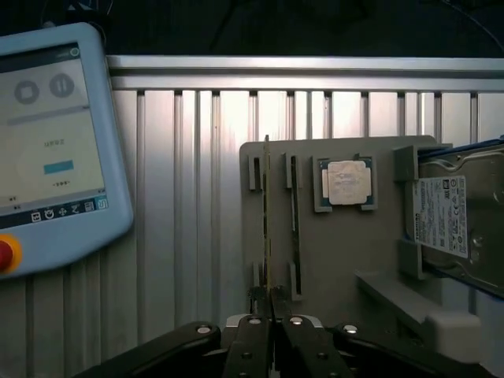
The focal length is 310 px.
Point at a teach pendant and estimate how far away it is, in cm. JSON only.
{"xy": [47, 150], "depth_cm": 29.6}
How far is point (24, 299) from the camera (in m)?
0.325
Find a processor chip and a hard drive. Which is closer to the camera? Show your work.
Processor chip: at (347, 183), depth ≈ 30.8 cm
Hard drive: at (457, 213), depth ≈ 23.6 cm
Comparison: 23.6 < 30.8
Closer: hard drive
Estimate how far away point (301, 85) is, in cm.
33.1
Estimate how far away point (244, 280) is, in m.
0.326
